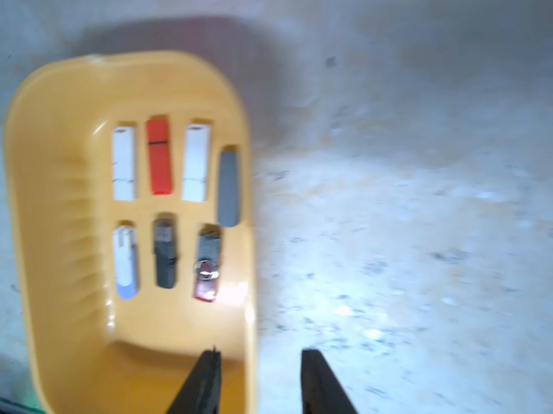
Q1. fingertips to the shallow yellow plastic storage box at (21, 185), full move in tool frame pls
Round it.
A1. Head 14 centimeters to the left, 2 centimeters up and 10 centimeters forward.

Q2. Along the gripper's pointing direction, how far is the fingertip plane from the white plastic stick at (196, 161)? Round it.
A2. Still 15 centimeters.

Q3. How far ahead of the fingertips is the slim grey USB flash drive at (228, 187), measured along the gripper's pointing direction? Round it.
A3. Still 14 centimeters.

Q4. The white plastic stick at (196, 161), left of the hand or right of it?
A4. Going by the photo, left.

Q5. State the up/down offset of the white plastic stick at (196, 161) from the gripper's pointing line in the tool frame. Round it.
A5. I'd say 2 centimeters up.

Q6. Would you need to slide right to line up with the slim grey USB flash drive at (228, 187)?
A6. No.

